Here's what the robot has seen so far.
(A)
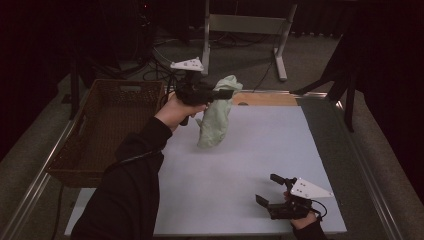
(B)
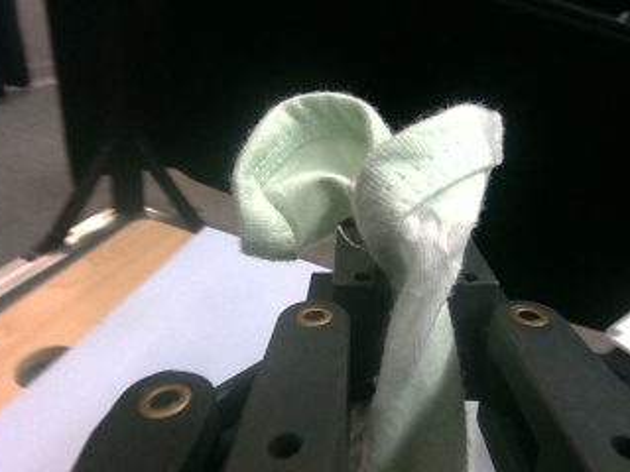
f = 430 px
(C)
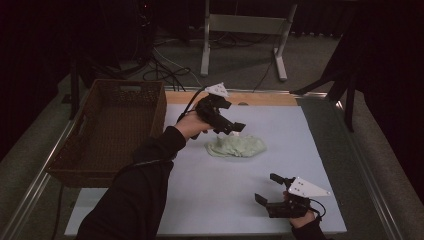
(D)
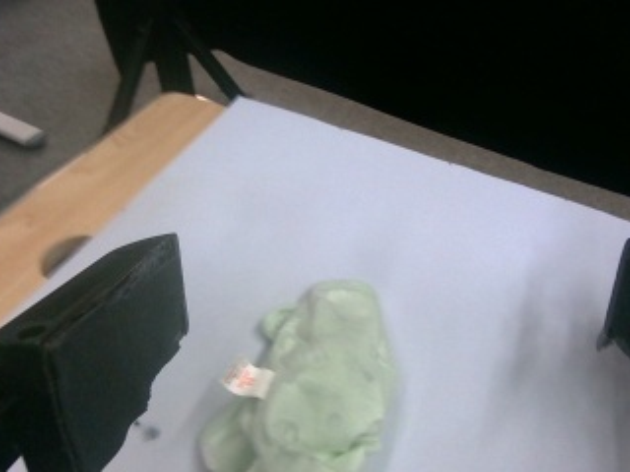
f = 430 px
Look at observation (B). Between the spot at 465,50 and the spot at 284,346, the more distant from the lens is the spot at 465,50.
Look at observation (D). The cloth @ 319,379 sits 23.8 cm from the camera.
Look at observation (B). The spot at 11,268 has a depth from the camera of 127.1 cm.
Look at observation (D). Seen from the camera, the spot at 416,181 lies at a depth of 43.2 cm.
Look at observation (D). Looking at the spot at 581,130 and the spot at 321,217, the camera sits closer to the spot at 321,217.
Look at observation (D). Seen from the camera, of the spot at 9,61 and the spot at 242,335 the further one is the spot at 9,61.
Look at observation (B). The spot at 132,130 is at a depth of 140.9 cm.
